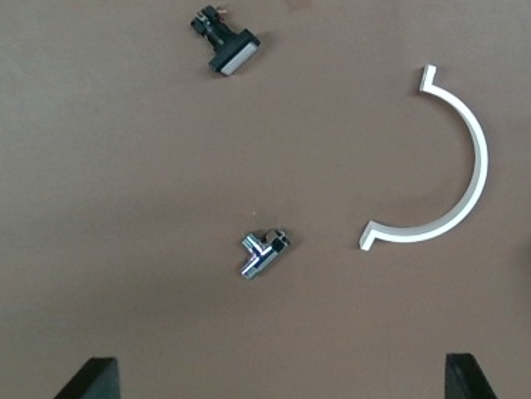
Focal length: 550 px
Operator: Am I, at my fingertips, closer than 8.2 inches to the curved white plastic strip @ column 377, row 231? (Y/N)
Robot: N
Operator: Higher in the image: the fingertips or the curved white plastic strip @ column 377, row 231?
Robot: the curved white plastic strip @ column 377, row 231
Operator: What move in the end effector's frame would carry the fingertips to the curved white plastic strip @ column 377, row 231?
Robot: right 2.7 inches / down 1.8 inches / forward 15.3 inches
